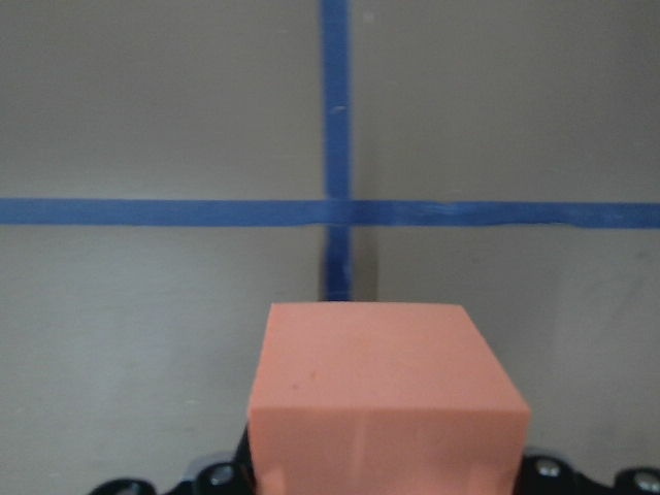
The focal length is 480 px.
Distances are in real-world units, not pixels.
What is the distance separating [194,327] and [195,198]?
52 millimetres

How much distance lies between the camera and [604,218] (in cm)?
18.0

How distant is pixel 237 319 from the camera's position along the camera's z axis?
7.49 inches

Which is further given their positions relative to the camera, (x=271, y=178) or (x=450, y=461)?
(x=271, y=178)

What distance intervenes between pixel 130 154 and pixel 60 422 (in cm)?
11.8

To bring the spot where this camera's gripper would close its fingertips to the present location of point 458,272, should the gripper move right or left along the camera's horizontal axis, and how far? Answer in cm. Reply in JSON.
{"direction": "right", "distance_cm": 3.7}

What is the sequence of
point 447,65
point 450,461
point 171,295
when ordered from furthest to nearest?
point 171,295 > point 447,65 > point 450,461

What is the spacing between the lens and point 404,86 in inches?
6.69

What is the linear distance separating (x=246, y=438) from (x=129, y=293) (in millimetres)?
88

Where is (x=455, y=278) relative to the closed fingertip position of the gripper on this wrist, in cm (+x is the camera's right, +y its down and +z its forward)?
(3.6, -4.6, 2.6)

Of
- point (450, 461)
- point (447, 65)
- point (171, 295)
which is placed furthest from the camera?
point (171, 295)

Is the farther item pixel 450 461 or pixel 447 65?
pixel 447 65

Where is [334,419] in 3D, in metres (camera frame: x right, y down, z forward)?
(0.001, 0.037, 0.105)

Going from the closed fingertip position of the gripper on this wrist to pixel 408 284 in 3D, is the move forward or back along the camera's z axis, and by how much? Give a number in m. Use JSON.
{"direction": "forward", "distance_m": 0.026}

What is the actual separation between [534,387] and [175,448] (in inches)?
6.01

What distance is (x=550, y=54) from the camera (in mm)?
167

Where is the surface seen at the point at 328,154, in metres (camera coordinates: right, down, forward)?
(-0.001, -0.035, 0.176)

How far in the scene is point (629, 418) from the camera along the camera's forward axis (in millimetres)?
200

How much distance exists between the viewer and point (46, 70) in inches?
6.66

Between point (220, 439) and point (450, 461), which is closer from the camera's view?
point (450, 461)

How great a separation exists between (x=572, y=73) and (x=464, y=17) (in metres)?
0.044

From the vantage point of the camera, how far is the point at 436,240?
183mm

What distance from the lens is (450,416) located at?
0.105m

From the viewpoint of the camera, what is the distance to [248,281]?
0.612 feet

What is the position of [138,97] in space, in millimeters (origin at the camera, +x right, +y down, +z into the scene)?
(-69, -54, 171)

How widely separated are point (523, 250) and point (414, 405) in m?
0.102

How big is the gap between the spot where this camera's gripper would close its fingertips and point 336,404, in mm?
61
